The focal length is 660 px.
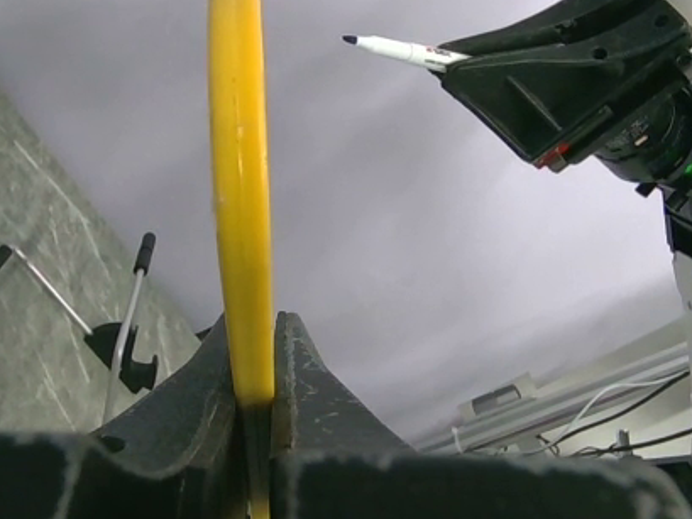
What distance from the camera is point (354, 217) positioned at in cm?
73.4

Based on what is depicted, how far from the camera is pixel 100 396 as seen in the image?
20.78 inches

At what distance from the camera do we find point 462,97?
0.337 metres

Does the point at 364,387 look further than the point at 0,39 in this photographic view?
Yes

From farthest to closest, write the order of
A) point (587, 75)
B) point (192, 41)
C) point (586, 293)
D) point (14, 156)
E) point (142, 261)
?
point (586, 293) > point (192, 41) > point (14, 156) > point (142, 261) > point (587, 75)

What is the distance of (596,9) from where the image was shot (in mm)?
350

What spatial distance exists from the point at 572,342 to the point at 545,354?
3.7 cm

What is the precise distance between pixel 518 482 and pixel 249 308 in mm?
53

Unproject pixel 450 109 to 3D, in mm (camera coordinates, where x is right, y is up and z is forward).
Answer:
(105, 153, 679)

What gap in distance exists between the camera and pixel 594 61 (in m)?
0.334

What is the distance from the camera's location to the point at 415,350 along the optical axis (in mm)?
848

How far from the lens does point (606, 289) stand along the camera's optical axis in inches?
32.61

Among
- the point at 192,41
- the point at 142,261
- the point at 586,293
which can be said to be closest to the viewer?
the point at 142,261

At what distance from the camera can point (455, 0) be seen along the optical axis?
62.1 cm

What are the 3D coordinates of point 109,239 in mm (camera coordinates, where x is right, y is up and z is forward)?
(-239, 20, 652)

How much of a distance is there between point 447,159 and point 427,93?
0.078m

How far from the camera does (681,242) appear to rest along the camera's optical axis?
0.466 meters

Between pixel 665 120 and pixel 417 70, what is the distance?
0.978 ft

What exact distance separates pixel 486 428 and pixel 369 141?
41.7 centimetres

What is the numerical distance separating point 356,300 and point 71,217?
0.341 metres

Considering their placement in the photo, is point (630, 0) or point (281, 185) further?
point (281, 185)

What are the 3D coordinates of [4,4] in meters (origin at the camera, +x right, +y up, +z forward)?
(-0.311, 0.233, 0.574)

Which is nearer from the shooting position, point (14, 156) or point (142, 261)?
point (142, 261)
